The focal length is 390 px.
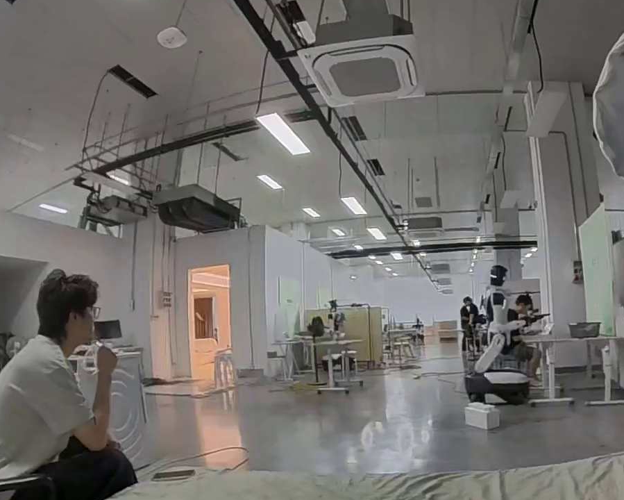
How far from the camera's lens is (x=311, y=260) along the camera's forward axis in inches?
317.17

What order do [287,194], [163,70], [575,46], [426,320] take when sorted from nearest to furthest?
1. [575,46]
2. [163,70]
3. [426,320]
4. [287,194]

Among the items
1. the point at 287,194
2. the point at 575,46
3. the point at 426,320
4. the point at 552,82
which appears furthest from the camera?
the point at 287,194

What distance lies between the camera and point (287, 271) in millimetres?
7877

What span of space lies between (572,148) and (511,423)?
4.891 m

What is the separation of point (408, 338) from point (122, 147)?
695.6 centimetres

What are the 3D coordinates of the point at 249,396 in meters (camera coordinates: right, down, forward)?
(-1.007, 2.075, 5.623)

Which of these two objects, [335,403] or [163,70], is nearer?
[335,403]

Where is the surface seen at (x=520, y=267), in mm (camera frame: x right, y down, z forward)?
(3680, 236, 6375)

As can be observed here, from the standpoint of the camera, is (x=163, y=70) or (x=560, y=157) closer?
(x=560, y=157)

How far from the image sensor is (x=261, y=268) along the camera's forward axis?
7535mm

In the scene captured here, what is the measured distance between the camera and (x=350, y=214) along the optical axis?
26.553 feet

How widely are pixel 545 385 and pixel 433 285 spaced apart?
3.516 m

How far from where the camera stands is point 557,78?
5.332 meters

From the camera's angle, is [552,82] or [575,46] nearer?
[575,46]

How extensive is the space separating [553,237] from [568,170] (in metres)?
1.236

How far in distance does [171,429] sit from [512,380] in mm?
3723

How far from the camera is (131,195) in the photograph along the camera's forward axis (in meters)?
7.673

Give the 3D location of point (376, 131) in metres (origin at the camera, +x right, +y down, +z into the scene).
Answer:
(1.209, -2.467, 8.018)

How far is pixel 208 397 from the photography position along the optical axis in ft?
18.571

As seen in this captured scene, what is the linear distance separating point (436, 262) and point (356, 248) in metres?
1.590

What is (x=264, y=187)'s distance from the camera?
27.936 ft

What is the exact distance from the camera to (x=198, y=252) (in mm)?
8074
